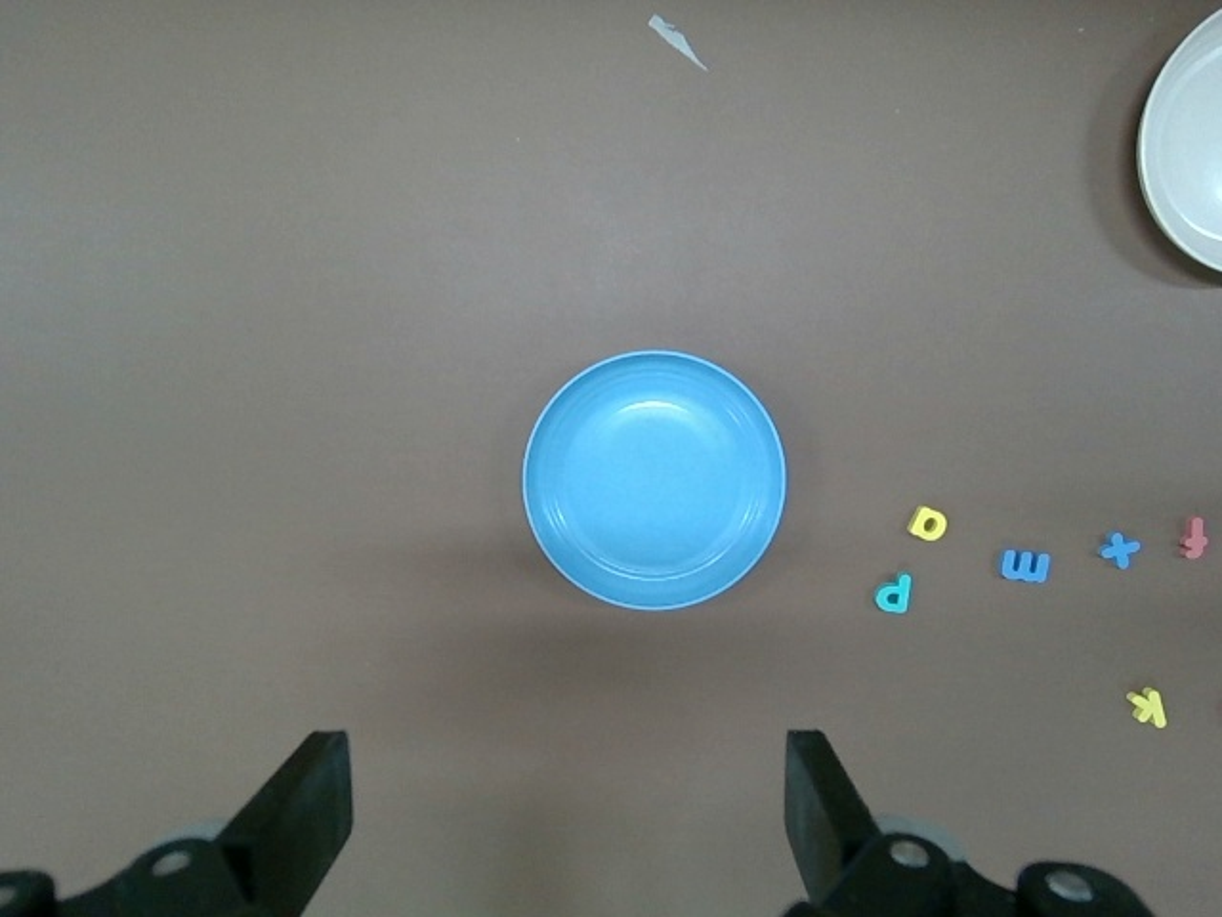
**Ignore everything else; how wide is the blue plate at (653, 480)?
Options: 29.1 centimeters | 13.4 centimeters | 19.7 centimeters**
19.7 centimeters

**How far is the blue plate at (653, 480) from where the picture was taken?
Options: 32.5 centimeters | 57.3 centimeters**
57.3 centimeters

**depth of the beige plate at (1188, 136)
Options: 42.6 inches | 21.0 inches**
21.0 inches

